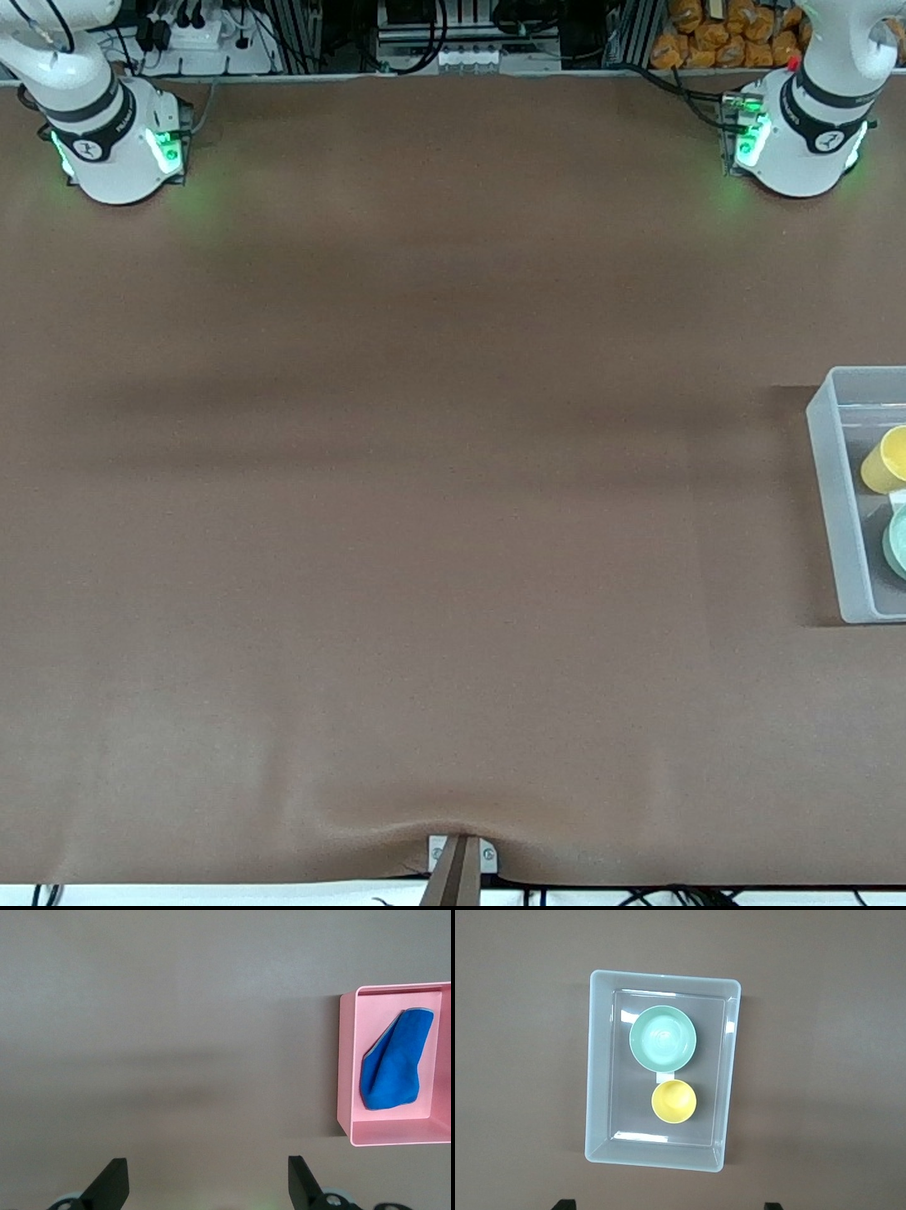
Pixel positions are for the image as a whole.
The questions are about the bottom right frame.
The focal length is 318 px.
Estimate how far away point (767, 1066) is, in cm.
62.5
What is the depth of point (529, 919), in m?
0.590
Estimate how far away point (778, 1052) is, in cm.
62.0
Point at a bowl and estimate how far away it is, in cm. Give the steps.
Position in the image: (662, 1039)
Opposite edges: (662, 1005), (662, 1072)
Apparent size = 1072 - 1005 = 67 px
Real size ≈ 12.3 cm
Distance from the camera = focal length · real size / apparent size = 318 · 12.3 / 67 = 58.4 cm
